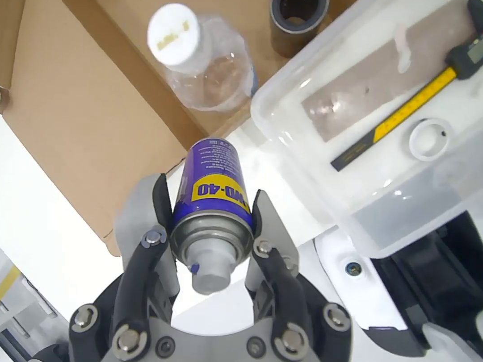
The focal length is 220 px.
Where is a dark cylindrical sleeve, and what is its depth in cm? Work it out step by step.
Location: (298, 8)
Endpoints: (270, 9), (323, 20)
Size in the image = √((323 - 270)² + (20 - 9)²) = 54 px
Real size ≈ 4.8 cm
Distance = focal length × real size / size in the image = 220 × 4.8 / 54 = 19.6 cm
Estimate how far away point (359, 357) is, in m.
1.138
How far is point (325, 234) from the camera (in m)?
0.732
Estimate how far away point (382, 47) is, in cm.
22.5
